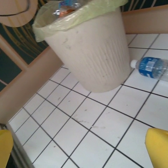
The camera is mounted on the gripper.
**How far must the end effector move forward until its tips are level with the pale-yellow bag at pixel column 79, row 15? Measure in mm. Roughly is fine. Tell me briefly.**
279 millimeters in the pointing direction.

**Work out how much the end effector should move sideways and vertically to point at the pale-yellow bag at pixel column 79, row 15. Measure in mm. Roughly is fine. Answer in a sentence.**
I'd say 5 millimeters to the right and 74 millimeters up.

